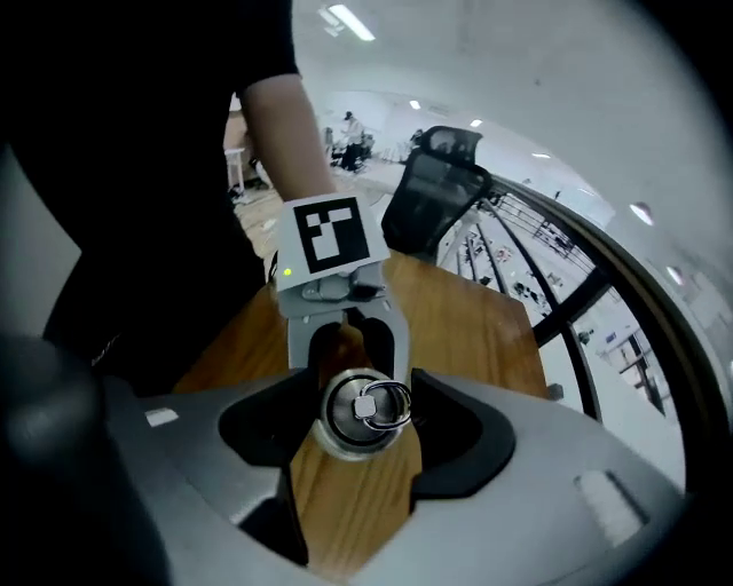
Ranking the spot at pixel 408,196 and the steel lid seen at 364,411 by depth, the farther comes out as the spot at pixel 408,196.
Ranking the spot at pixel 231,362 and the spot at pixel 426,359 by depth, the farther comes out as the spot at pixel 426,359.
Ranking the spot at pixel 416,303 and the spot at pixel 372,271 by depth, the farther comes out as the spot at pixel 416,303.
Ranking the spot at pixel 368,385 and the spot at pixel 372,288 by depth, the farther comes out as the spot at pixel 372,288.
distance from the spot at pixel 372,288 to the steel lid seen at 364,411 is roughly eight centimetres
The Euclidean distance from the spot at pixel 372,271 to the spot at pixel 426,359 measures nineteen centimetres.
